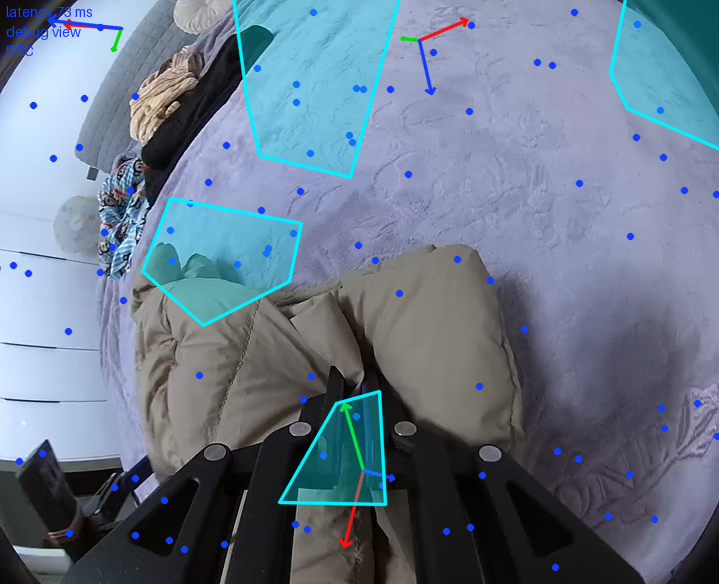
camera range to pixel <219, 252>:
295mm
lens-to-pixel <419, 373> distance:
97mm
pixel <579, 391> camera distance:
94mm
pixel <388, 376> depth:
106mm
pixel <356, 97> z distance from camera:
196mm
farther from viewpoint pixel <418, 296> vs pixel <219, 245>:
pixel <219, 245>
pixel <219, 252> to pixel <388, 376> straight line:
270mm
